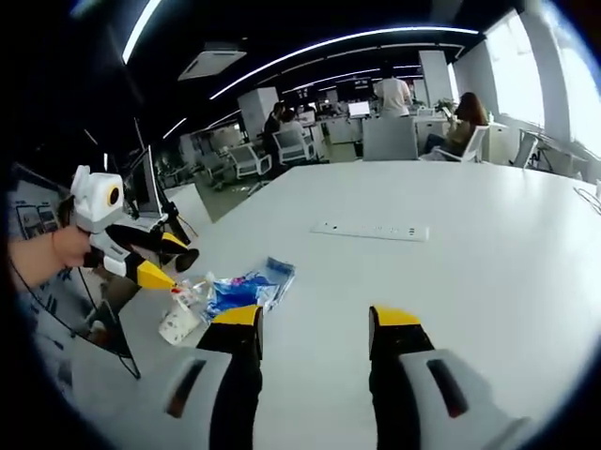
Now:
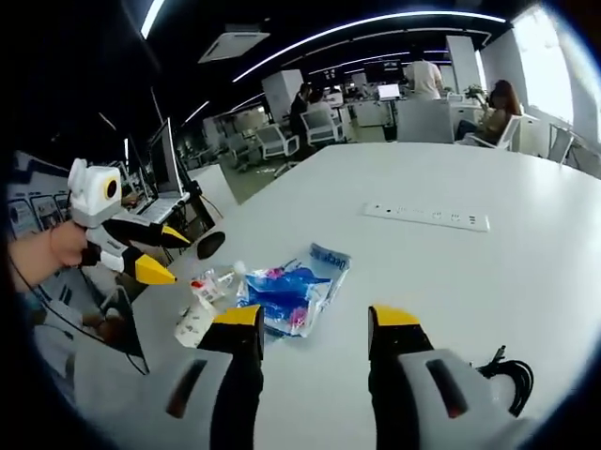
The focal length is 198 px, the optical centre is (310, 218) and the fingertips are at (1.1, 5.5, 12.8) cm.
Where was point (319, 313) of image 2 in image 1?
[268, 311]
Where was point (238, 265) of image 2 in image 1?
[209, 275]
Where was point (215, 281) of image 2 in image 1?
[190, 288]
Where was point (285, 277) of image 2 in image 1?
[244, 284]
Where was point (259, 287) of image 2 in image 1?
[224, 291]
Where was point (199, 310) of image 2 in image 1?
[179, 311]
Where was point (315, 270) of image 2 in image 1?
[269, 278]
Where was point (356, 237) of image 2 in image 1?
[305, 251]
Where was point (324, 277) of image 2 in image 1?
[274, 282]
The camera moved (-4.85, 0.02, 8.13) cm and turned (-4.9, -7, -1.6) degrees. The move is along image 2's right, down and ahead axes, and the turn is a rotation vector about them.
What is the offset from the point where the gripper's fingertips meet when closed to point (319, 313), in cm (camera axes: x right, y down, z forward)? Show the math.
In image 1: (268, 311)
Lens distortion: too large to triangulate
Depth by eye ≈ 26.6 cm
Right of the camera ≈ 1.3 cm
Down from the camera ≈ 13.9 cm
Offset = (right, down, depth) - fingertips = (1.3, 13.9, 26.6) - (1.1, 5.5, 12.8) = (0.2, 8.4, 13.8) cm
Between the fingers? no
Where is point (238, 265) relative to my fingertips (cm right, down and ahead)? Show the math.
In image 1: (209, 275)
Lens distortion: too large to triangulate
Depth by eye ≈ 34.5 cm
Right of the camera ≈ -13.3 cm
Down from the camera ≈ 8.8 cm
Offset = (right, down, depth) - fingertips = (-13.3, 8.8, 34.5) - (1.1, 5.5, 12.8) = (-14.4, 3.3, 21.7) cm
Between the fingers? no
